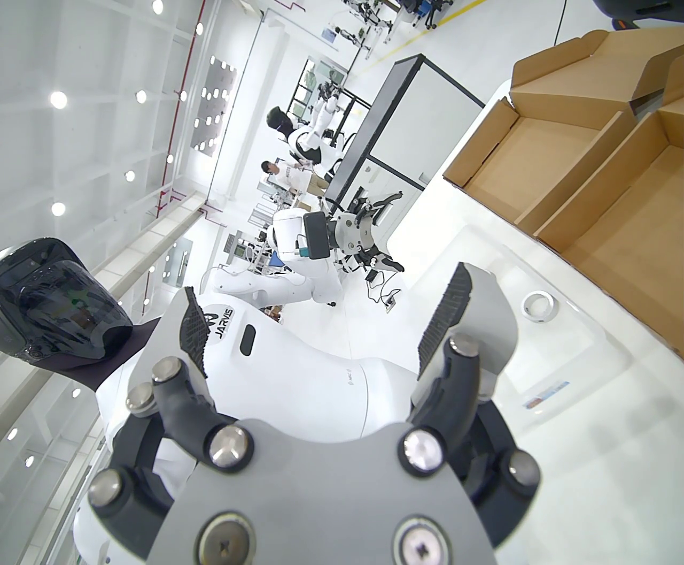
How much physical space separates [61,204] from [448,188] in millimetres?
4368

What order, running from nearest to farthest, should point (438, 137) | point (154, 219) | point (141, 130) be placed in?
point (438, 137), point (141, 130), point (154, 219)

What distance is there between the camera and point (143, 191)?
4.460m

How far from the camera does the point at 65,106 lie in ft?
8.661

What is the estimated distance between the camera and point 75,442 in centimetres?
390.7

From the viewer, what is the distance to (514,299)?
434mm

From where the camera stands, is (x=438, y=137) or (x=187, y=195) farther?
(x=187, y=195)

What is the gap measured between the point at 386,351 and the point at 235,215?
4.780 m

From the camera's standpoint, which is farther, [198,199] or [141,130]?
[198,199]

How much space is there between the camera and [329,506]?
4.8 cm

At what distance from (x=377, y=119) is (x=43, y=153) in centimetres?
375.4

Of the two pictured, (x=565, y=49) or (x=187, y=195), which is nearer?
(x=565, y=49)

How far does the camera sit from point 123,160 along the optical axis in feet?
12.347

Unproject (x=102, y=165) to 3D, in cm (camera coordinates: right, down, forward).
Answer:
(-310.2, -151.6, 346.3)

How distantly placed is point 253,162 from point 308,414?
215.14 inches

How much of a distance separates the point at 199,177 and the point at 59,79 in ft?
9.411

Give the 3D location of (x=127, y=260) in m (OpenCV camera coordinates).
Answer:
(-3.249, -0.219, 4.170)

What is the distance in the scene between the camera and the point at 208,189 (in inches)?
213.28

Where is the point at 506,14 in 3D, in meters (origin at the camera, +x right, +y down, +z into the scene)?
(1.570, -2.248, 1.968)

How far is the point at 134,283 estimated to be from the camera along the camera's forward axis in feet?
13.720

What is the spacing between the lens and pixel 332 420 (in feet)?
1.477

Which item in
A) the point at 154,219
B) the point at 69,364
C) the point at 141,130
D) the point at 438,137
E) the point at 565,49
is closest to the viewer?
the point at 69,364

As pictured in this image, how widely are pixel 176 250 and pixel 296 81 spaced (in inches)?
157.73
